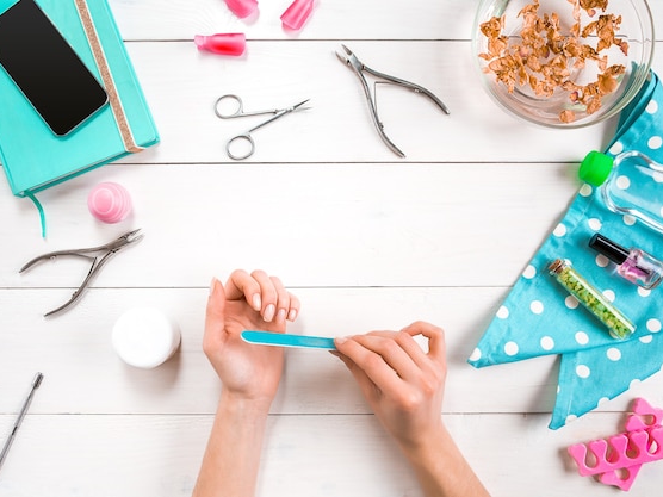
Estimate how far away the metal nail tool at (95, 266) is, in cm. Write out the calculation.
Edges: (44, 315), (141, 230)
Physical size across the view ≈ 18.9 cm
Size in the image = √((141 − 44)² + (315 − 230)²) = 129 px
Focal length ≈ 630 px
Distance = focal length × physical size ÷ size in the image = 630 × 18.9 ÷ 129 = 92.3 cm
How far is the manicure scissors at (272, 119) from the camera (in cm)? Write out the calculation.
Edges: (213, 107), (310, 107)
Physical size across the view ≈ 14.2 cm
Size in the image = 310 − 213 = 97 px
Distance = focal length × physical size ÷ size in the image = 630 × 14.2 ÷ 97 = 92.2 cm
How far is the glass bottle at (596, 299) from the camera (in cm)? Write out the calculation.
Edges: (552, 261), (628, 337)
Physical size across the view ≈ 15.0 cm
Size in the image = √((628 − 552)² + (337 − 261)²) = 107 px
Distance = focal length × physical size ÷ size in the image = 630 × 15.0 ÷ 107 = 88.3 cm
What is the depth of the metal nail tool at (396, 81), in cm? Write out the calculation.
Edges: (335, 51), (449, 114)
Physical size across the view ≈ 18.8 cm
Size in the image = √((449 − 335)² + (114 − 51)²) = 130 px
Distance = focal length × physical size ÷ size in the image = 630 × 18.8 ÷ 130 = 91.1 cm
